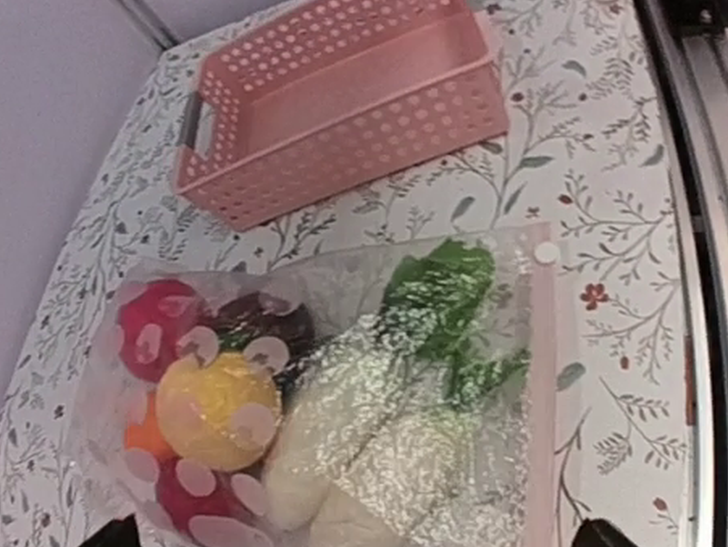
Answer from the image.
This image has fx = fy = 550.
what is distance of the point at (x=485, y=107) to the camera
Around 0.395 metres.

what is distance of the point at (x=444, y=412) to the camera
Around 0.324 metres.

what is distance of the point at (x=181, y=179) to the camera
Around 0.456 metres.

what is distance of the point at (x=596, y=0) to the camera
Around 0.456 metres.

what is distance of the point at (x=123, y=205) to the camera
Around 0.638 metres.

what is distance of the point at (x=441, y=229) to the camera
Around 0.408 metres.

